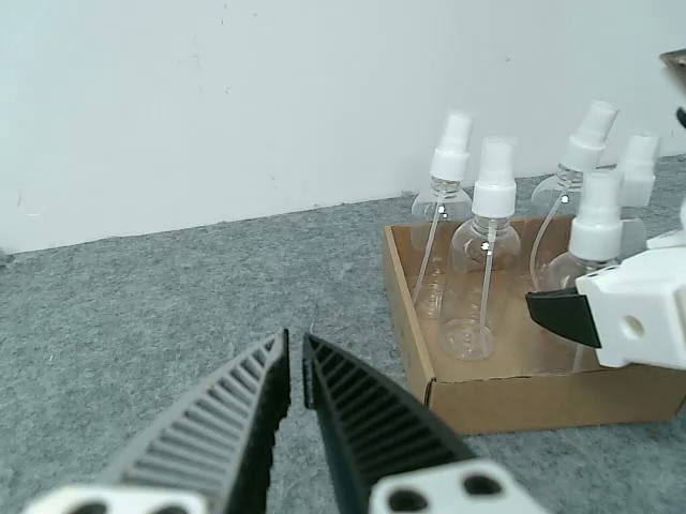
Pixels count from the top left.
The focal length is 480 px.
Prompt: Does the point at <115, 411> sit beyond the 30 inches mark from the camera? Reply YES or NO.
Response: NO

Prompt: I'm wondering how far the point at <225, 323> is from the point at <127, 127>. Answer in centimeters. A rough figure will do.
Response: Just about 24 centimeters.

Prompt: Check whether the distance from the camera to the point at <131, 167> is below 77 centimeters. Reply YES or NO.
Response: YES

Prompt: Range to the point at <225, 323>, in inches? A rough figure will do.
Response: Looks like 15 inches.

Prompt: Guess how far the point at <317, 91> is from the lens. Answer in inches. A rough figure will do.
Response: 20 inches, roughly.

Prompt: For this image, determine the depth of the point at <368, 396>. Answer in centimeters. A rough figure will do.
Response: The camera is 10 centimeters from the point at <368, 396>.

